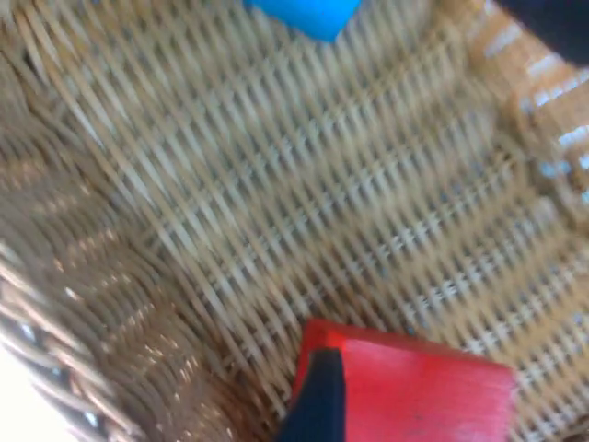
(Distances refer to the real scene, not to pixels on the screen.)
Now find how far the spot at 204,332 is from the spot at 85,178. The distance from the spot at 85,178 to the spot at 204,332 is 6.2 cm.
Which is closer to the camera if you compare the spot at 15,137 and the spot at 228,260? In this photo, of the spot at 15,137 and the spot at 228,260, the one closer to the camera is the spot at 15,137.
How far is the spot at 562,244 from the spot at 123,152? The direct distance between the spot at 562,244 and the spot at 123,152 works out to 15.9 cm.
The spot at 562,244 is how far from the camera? The distance from the camera to the spot at 562,244 comes out to 21.1 cm.
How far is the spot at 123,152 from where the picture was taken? The distance from the camera to the spot at 123,152 is 18.0 cm.
